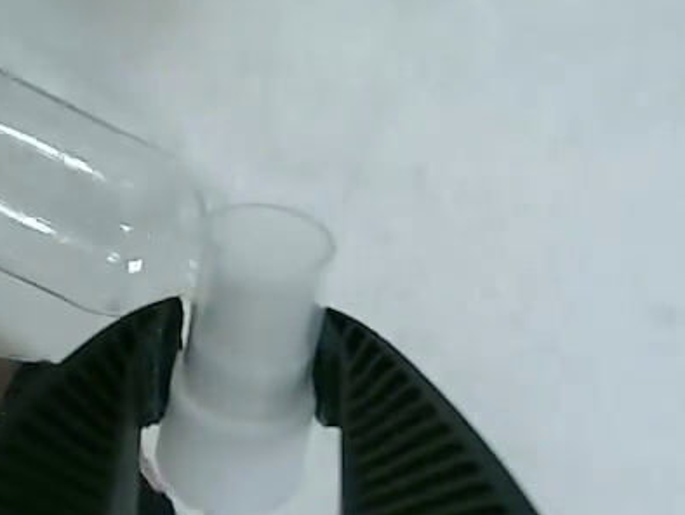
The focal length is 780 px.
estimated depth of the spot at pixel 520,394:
0.230 m.
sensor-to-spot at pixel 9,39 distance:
0.186 m.
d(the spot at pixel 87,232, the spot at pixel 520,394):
0.130 m.
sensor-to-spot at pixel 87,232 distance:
0.210 m.
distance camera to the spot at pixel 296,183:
0.201 m.
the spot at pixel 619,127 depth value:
0.190 m.
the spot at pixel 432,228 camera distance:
0.206 m.
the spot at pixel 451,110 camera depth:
0.190 m.
